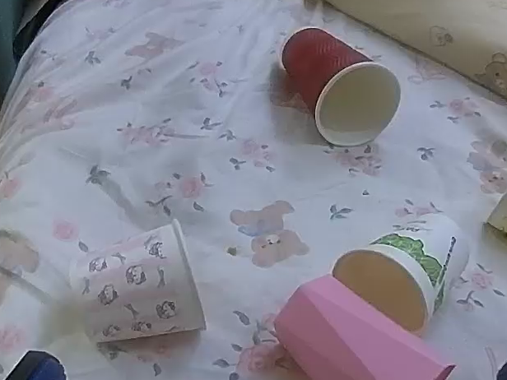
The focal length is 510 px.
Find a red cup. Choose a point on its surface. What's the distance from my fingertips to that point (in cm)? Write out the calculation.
Where the fingertips would meet: at (277, 346), depth ~ 13.1 cm
Red cup: at (351, 95), depth ~ 44.6 cm
Forward = object depth - fingertip depth = 44.6 - 13.1 = 31.5 cm
Right of the fingertips ~ 6.5 cm
Down from the fingertips ~ -14.1 cm
Total distance = sqrt(forward**2 + right**2 + down**2) = sqrt(31.5**2 + 6.5**2 + (-14.1)**2) = 35.1 cm
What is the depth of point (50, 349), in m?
0.280
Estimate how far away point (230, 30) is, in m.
0.581
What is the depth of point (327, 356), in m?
0.267
